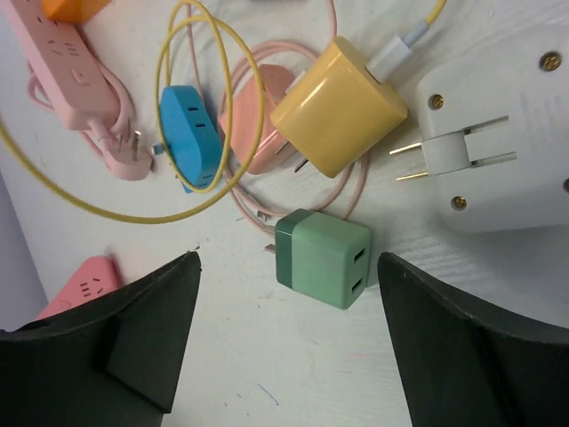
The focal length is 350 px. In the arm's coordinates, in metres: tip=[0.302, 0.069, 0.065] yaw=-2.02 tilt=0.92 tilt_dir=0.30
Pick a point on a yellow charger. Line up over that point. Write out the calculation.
Yellow charger: at (338, 107)
Spot straight below the gripper: (322, 246)
Gap right in the picture: about 0.012 m
Gap up in the picture: about 0.063 m
Picture right, in the arm's axes = (cos(yaw), sin(yaw)) = (cos(-2.02), sin(-2.02)) = (-0.434, -0.901)
Picture up, in the arm's axes = (-sin(yaw), cos(yaw)) = (0.901, -0.434)
Move = gap right * picture right + gap up * picture up = 0.012 * (-0.434, -0.901) + 0.063 * (0.901, -0.434) = (0.052, -0.038) m
Goal = tip + move = (0.302, 0.069) + (0.052, -0.038) = (0.354, 0.031) m
Distance to move = sqrt(0.052^2 + (-0.038)^2) = 0.064 m
Already lined up (within 0.02 m)? 0.064 >= 0.02, so no
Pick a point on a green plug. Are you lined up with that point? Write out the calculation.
Green plug: at (324, 258)
Spot straight below the gripper: (322, 246)
Gap right in the picture: about 0.002 m
Gap up in the picture: about -0.006 m
Picture right, in the arm's axes = (cos(yaw), sin(yaw)) = (cos(-2.02), sin(-2.02)) = (-0.434, -0.901)
Picture up, in the arm's axes = (-sin(yaw), cos(yaw)) = (0.901, -0.434)
Move = gap right * picture right + gap up * picture up = 0.002 * (-0.434, -0.901) + (-0.006) * (0.901, -0.434) = (-0.006, 0.001) m
Goal = tip + move = (0.302, 0.069) + (-0.006, 0.001) = (0.296, 0.070) m
Distance to move = sqrt((-0.006)^2 + 0.001^2) = 0.006 m
Lined up (within 0.02 m)? 0.006 < 0.02, so yes
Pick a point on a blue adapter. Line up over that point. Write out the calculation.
Blue adapter: at (189, 133)
Spot straight below the gripper: (322, 246)
Gap right in the picture: about -0.103 m
Gap up in the picture: about 0.052 m
Picture right, in the arm's axes = (cos(yaw), sin(yaw)) = (cos(-2.02), sin(-2.02)) = (-0.434, -0.901)
Picture up, in the arm's axes = (-sin(yaw), cos(yaw)) = (0.901, -0.434)
Move = gap right * picture right + gap up * picture up = -0.103 * (-0.434, -0.901) + 0.052 * (0.901, -0.434) = (0.092, 0.070) m
Goal = tip + move = (0.302, 0.069) + (0.092, 0.070) = (0.394, 0.139) m
Distance to move = sqrt(0.092^2 + 0.070^2) = 0.116 m
Already lined up (within 0.02 m)? 0.116 >= 0.02, so no
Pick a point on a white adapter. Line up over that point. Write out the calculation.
White adapter: at (498, 151)
Spot straight below the gripper: (322, 246)
Gap right in the picture: about 0.066 m
Gap up in the picture: about 0.047 m
Picture right, in the arm's axes = (cos(yaw), sin(yaw)) = (cos(-2.02), sin(-2.02)) = (-0.434, -0.901)
Picture up, in the arm's axes = (-sin(yaw), cos(yaw)) = (0.901, -0.434)
Move = gap right * picture right + gap up * picture up = 0.066 * (-0.434, -0.901) + 0.047 * (0.901, -0.434) = (0.014, -0.080) m
Goal = tip + move = (0.302, 0.069) + (0.014, -0.080) = (0.316, -0.011) m
Distance to move = sqrt(0.014^2 + (-0.080)^2) = 0.081 m
Already lined up (within 0.02 m)? 0.081 >= 0.02, so no
